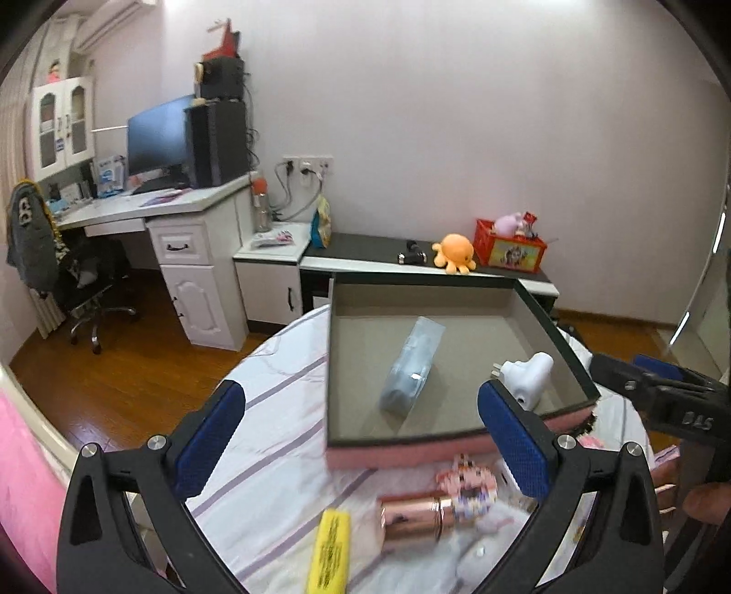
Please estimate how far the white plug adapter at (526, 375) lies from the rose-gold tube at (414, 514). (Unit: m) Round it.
About 0.18 m
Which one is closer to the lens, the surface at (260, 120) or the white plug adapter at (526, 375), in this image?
The white plug adapter at (526, 375)
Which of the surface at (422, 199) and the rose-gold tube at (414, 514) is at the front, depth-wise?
The rose-gold tube at (414, 514)
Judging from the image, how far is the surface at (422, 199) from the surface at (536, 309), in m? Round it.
About 1.07 m
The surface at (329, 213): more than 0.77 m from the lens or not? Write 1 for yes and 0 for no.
1
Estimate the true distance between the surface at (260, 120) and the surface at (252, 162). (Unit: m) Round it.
About 0.22 m
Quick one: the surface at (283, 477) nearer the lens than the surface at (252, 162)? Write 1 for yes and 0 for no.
1
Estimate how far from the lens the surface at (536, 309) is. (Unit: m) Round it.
About 0.33 m
